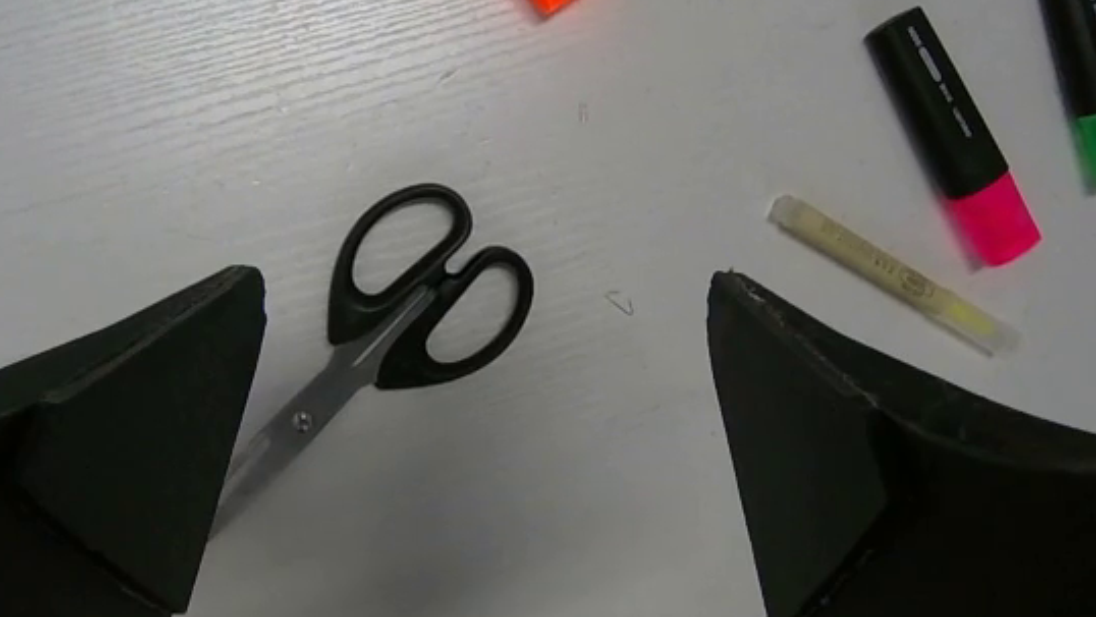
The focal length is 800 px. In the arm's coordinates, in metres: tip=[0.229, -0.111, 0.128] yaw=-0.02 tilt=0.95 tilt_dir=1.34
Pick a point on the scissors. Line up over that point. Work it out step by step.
Scissors: pixel (377, 332)
Spot straight below the gripper: (397, 260)
Gap right in the image ~ -0.007 m
Gap up in the image ~ -0.024 m
Image right, in the arm's axes = (cos(yaw), sin(yaw)) = (cos(-0.02), sin(-0.02)) = (1.000, -0.020)
Image up, in the arm's axes = (-sin(yaw), cos(yaw)) = (0.020, 1.000)
Move = gap right * image right + gap up * image up = -0.007 * (1.000, -0.020) + (-0.024) * (0.020, 1.000) = (-0.007, -0.024) m
Goal = tip + move = (0.229, -0.111) + (-0.007, -0.024) = (0.222, -0.135) m
Distance to move = sqrt((-0.007)**2 + (-0.024)**2) = 0.025 m
Lined up before the move (within 0.02 m)? 0.025 >= 0.02, so no
